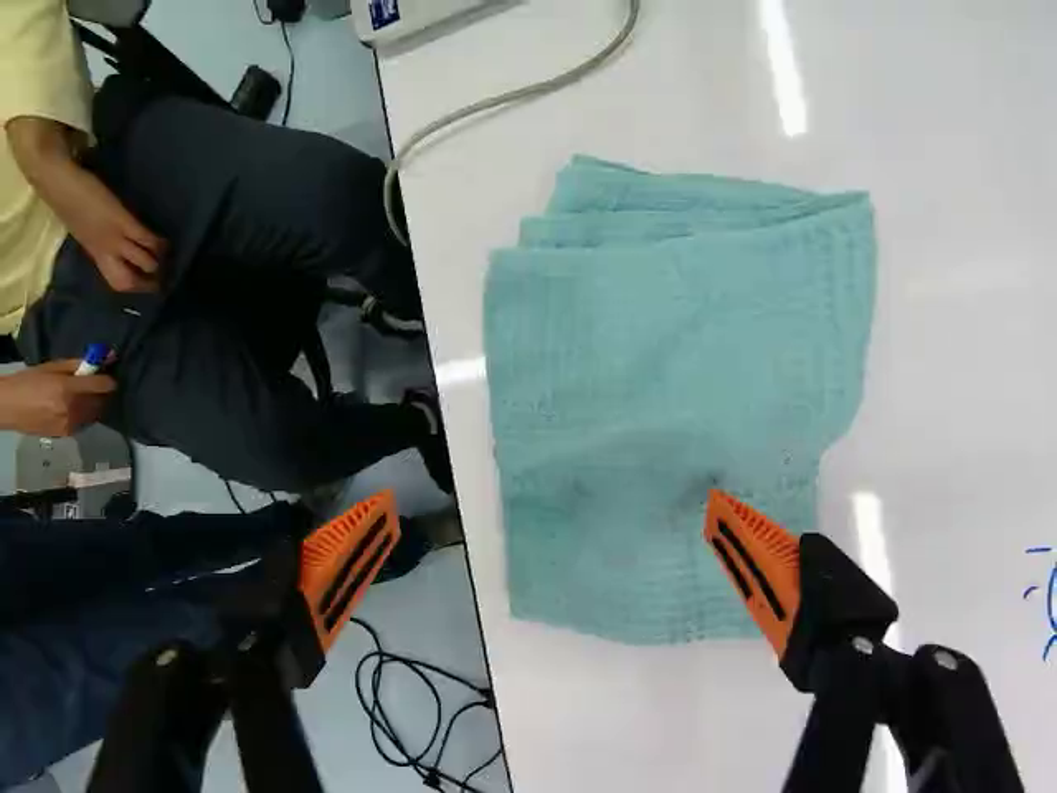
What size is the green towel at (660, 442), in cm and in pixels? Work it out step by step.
Physical size ≈ 24.7 cm
Edges: (634, 643), (695, 176)
Apparent size = √((695 − 634)² + (643 − 176)²) = 471 px
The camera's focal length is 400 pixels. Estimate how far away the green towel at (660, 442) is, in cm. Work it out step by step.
Distance = focal length × physical size / apparent size = 400 × 24.7 / 471 = 21.0 cm
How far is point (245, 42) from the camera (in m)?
1.14
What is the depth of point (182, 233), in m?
0.46
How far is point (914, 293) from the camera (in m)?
0.19
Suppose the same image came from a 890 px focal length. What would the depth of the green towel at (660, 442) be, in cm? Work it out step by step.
Distance = focal length × physical size / apparent size = 890 × 24.7 / 471 = 46.7 cm
